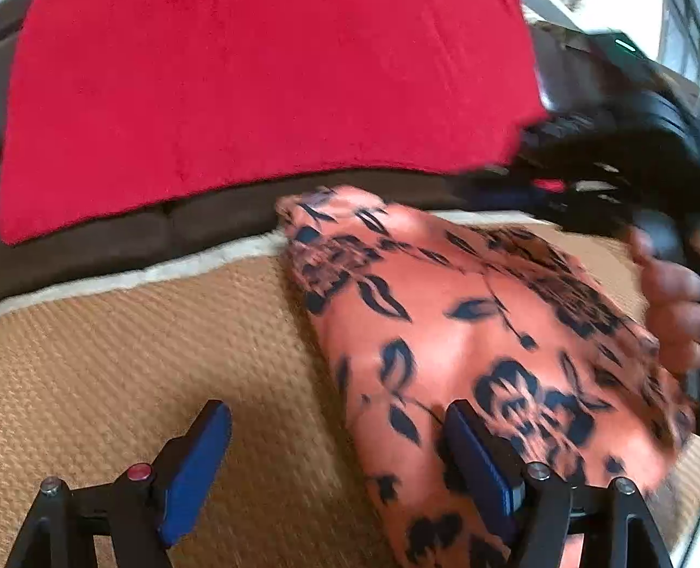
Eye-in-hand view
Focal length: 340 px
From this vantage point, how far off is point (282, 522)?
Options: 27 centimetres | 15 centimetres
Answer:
15 centimetres
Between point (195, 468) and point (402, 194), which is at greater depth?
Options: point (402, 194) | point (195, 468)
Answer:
point (402, 194)
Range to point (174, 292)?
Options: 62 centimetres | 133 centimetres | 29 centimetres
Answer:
29 centimetres
